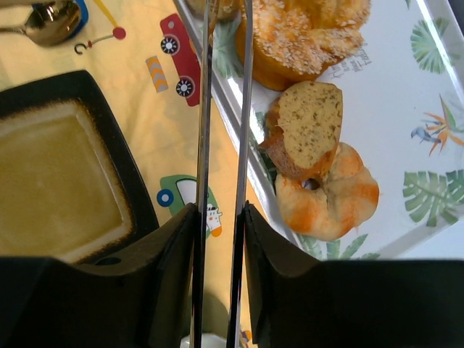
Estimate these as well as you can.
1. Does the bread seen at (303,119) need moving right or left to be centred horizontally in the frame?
Left
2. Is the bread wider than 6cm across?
Yes
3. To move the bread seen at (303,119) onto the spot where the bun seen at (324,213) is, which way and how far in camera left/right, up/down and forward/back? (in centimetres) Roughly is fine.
2cm to the right / 10cm down / 0cm back
